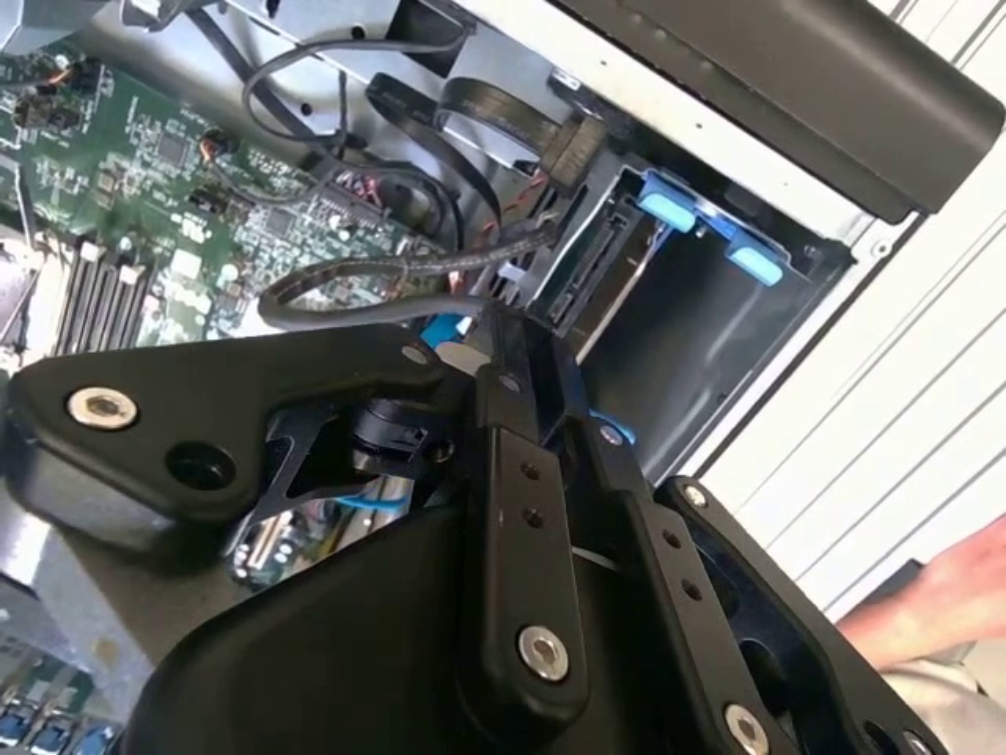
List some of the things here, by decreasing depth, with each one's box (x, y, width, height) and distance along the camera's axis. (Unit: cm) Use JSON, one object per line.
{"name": "green motherboard", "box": [0, 44, 412, 310], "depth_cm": 30.7}
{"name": "black cable", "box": [242, 30, 226, 112], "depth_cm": 21.0}
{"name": "black cable", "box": [435, 77, 125, 79], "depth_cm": 12.5}

